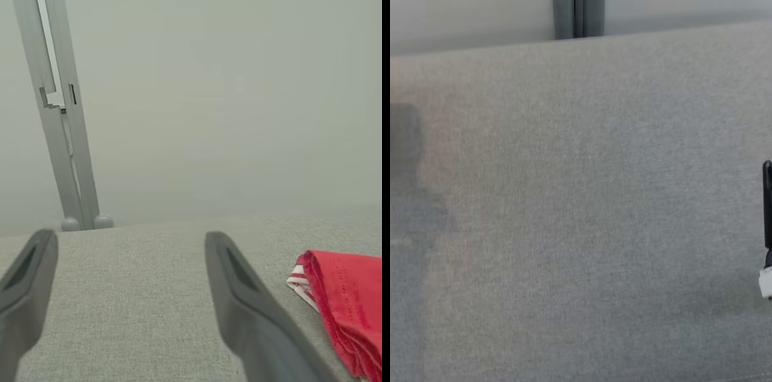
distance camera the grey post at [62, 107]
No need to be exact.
0.65 meters

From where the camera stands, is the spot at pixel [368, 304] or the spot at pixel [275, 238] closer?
the spot at pixel [368, 304]

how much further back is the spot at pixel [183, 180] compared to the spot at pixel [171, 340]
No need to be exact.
0.46 meters

